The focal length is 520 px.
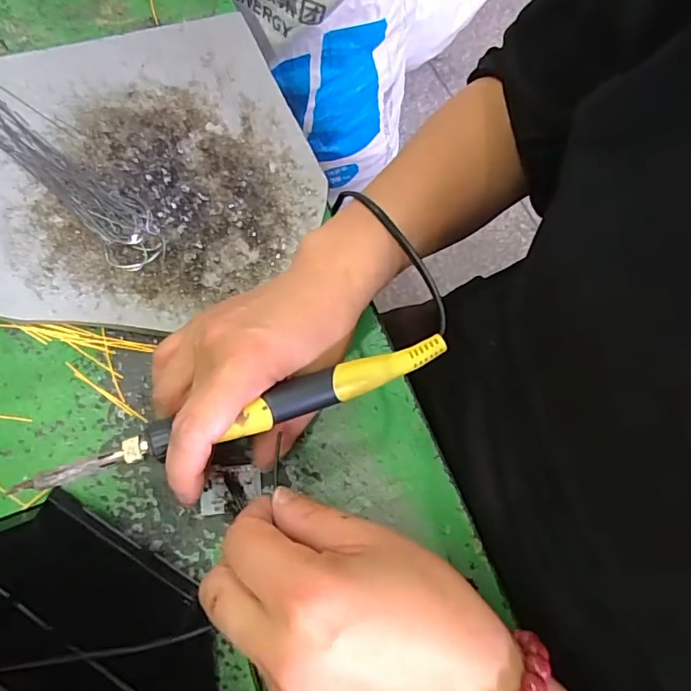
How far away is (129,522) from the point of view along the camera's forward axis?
0.272 m

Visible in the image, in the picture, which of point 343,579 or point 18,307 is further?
point 18,307

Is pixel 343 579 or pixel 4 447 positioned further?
pixel 4 447

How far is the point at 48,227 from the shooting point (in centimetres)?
31.2

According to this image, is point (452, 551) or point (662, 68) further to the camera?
point (452, 551)

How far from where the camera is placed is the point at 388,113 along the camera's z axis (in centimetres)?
86.1

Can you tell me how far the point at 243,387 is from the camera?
0.235 metres

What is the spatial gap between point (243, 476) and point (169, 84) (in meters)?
0.288

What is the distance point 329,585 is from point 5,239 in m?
0.281

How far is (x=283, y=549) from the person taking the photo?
200 millimetres

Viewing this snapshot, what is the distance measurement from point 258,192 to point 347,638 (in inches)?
10.36

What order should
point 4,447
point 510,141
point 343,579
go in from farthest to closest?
point 510,141, point 4,447, point 343,579

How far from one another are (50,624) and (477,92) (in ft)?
1.213

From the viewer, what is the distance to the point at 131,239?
31.5 cm

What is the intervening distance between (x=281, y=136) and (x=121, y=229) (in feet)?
0.432

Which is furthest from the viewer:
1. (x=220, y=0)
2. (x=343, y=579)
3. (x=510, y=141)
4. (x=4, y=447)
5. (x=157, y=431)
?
(x=220, y=0)

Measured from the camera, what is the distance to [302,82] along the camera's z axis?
64.6 centimetres

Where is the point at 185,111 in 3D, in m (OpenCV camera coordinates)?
(-0.117, -0.171, 0.358)

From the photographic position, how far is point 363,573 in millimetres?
194

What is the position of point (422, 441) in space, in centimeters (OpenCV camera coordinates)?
(4.3, 5.4, 31.3)

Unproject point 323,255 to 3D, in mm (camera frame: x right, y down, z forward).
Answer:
(-13, -49, 279)

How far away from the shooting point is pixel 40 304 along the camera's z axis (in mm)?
293

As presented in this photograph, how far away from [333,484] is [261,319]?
0.347 ft
